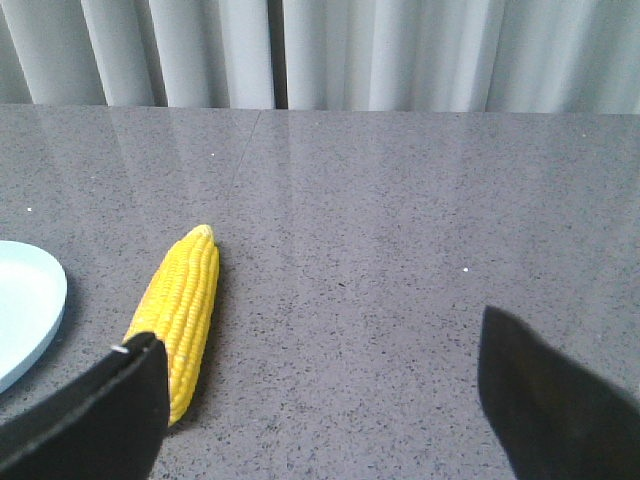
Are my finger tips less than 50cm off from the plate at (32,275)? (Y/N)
Y
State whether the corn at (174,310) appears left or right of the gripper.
Left
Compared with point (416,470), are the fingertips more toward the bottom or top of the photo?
Top
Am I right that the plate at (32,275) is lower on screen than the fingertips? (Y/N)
N
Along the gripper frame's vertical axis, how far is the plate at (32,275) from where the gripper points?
10cm down
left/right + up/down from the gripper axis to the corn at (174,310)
10cm left and 9cm down
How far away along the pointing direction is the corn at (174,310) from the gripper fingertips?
18cm
